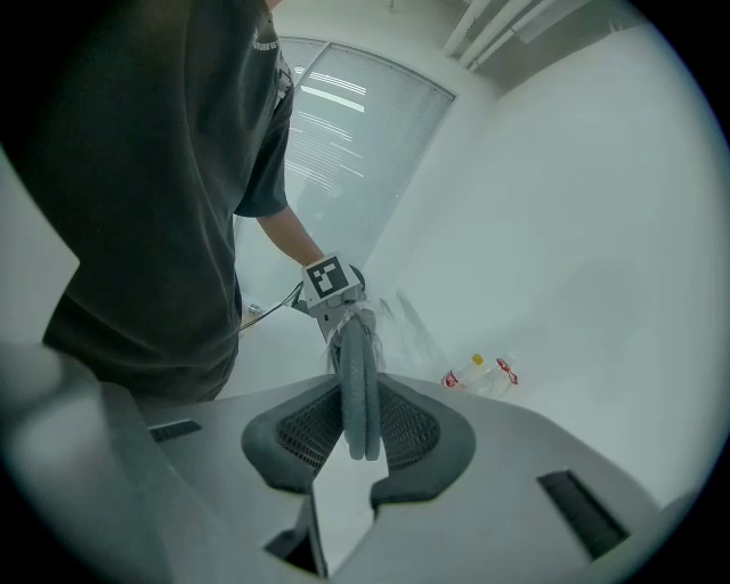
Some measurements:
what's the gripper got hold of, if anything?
it looks to be holding something soft, flat and grey with clear plastic around it.
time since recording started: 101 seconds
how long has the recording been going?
101 seconds
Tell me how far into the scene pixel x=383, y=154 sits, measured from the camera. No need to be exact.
approx. 1074 millimetres
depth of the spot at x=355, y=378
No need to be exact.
approx. 89 millimetres
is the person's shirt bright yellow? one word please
no
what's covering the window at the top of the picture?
those look like horizontal blinds.
